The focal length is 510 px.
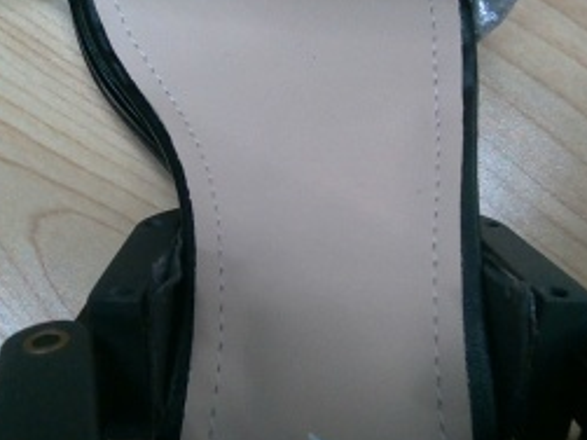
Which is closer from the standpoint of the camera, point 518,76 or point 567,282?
point 567,282

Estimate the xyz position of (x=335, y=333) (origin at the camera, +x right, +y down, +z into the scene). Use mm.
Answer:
(6, 17, 77)

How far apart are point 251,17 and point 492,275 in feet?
0.191

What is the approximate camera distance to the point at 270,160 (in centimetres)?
8.3

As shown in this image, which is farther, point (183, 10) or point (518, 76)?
point (518, 76)

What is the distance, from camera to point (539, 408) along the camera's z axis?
0.073 m

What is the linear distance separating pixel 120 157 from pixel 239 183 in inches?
1.84

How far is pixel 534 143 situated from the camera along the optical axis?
11.7 cm

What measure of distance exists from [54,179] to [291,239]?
6.6 cm

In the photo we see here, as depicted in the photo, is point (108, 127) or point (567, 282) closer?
point (567, 282)

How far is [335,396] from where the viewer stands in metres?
0.075

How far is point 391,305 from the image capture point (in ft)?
0.257

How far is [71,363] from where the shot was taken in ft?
0.199

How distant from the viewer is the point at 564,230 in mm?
115

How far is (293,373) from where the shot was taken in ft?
0.249

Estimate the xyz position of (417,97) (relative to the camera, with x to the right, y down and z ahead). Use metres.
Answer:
(0.020, -0.020, 0.085)

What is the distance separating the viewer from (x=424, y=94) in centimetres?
8.5

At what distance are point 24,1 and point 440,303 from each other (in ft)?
0.384

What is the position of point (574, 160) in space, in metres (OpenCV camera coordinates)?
(0.063, -0.013, 0.116)
